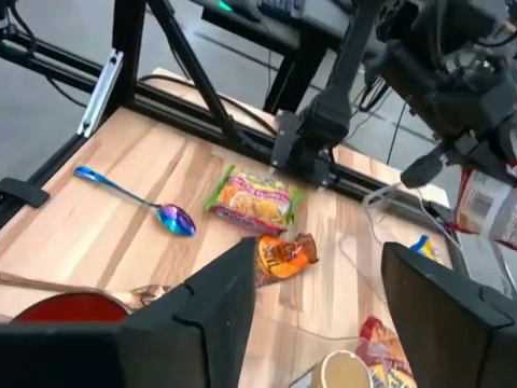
If a person described the red-and-white packet at (502, 211) as being to the left of the ramen packet at (251, 199) here, did they make an error?
(A) no
(B) yes
-> B
If the robot clears objects from right to left in the image, which does it pick first, the ramen packet at (251, 199) or the red-and-white packet at (502, 211)?
(A) the red-and-white packet
(B) the ramen packet
-> A
